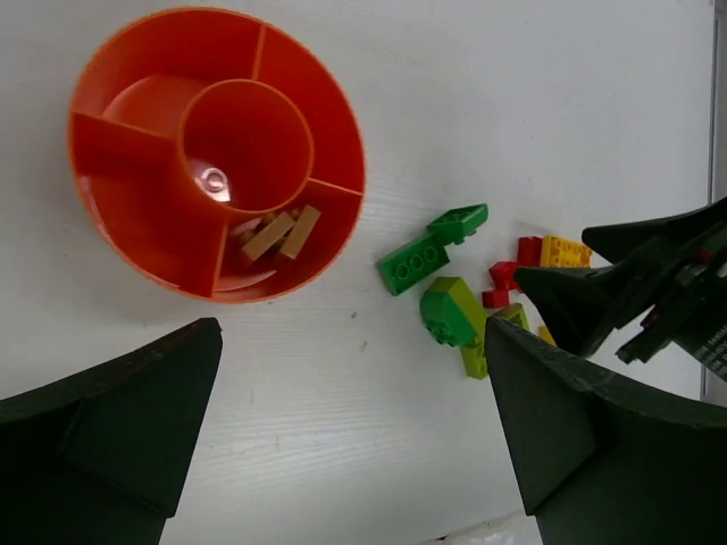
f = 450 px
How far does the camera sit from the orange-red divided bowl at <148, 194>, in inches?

10.7 in

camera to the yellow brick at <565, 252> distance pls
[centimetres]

43.0 cm

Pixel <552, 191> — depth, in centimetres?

47.8 cm

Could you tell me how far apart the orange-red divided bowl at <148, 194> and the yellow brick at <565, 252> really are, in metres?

0.365 m

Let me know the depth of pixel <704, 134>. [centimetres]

62.9 cm

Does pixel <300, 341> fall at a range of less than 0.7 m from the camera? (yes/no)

yes

